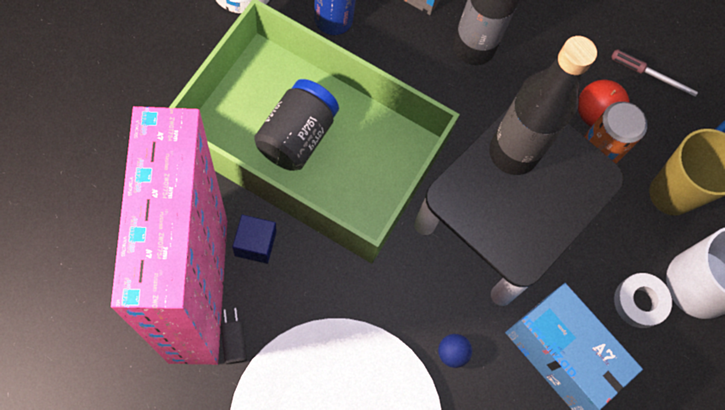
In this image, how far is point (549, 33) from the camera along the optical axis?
1.131m

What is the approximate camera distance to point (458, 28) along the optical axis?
1073 millimetres

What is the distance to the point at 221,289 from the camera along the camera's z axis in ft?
3.160

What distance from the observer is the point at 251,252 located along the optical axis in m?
0.954

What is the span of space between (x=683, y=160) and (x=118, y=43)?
0.751 m

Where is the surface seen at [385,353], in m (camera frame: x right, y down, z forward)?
(0.027, 0.175, 0.953)

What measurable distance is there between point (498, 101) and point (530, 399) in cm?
39.2

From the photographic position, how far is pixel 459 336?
37.29 inches

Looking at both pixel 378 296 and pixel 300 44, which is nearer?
pixel 378 296

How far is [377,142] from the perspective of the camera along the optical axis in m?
1.052

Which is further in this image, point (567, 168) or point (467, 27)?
point (467, 27)

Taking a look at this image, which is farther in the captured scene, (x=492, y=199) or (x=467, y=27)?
(x=467, y=27)

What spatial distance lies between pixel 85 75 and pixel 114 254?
24.9 cm

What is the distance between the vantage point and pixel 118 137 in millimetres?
1029

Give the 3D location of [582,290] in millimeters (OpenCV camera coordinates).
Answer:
(275, 107, 1011)

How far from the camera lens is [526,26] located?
1132 mm

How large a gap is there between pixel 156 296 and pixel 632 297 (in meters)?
0.604

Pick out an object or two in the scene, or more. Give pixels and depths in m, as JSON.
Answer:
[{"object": "block", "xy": [254, 239], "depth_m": 0.956}]
